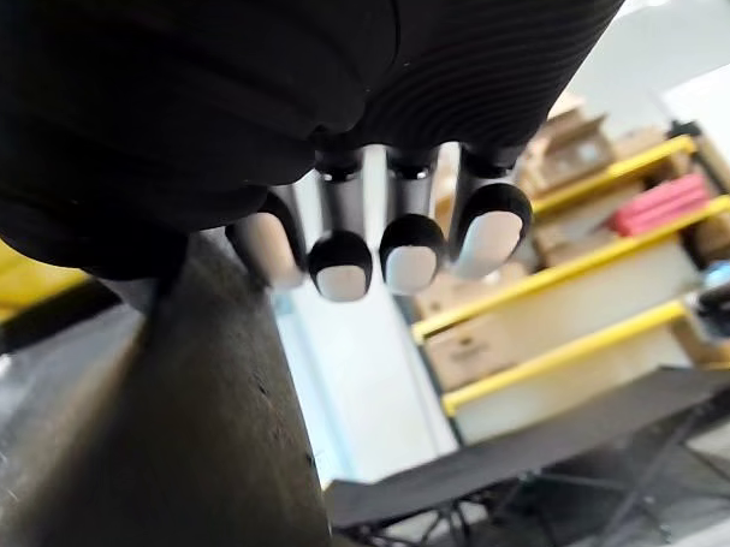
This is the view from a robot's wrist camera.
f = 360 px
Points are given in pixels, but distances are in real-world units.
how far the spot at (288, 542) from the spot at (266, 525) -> 0.7 centimeters
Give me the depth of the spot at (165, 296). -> 7.1 centimeters
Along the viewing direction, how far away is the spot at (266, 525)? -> 6.3 centimeters
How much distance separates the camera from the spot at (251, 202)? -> 6.6 centimeters
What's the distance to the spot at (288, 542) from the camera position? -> 6.6 centimeters
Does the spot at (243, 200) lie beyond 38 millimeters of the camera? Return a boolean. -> true
